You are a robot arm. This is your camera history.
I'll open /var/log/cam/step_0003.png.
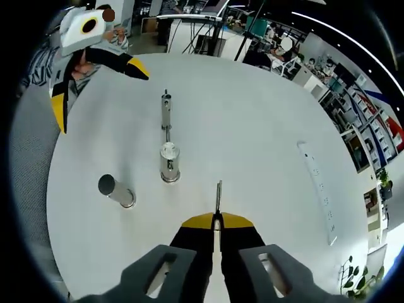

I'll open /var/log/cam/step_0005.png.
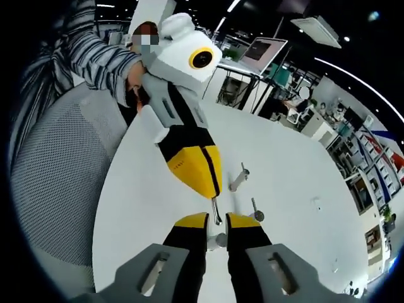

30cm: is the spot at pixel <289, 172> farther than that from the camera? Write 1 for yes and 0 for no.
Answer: 1
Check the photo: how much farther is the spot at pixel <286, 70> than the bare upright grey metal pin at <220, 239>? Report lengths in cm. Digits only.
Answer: 108.6
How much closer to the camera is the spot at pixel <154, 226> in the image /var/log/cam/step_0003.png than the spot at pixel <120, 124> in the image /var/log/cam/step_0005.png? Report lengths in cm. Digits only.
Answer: 14.0
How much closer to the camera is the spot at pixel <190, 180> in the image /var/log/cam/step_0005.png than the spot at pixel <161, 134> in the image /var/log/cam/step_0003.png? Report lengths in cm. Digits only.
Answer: 10.7
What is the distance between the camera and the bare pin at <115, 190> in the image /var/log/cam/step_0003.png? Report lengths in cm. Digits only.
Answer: 9.5
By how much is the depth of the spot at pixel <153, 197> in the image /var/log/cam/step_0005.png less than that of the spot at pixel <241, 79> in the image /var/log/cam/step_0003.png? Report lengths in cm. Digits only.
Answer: 17.3
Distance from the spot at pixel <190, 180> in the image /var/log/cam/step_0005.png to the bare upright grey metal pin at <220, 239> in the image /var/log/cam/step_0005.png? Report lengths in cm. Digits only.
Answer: 9.4
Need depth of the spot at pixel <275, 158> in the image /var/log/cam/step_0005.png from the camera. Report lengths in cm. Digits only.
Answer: 40.9
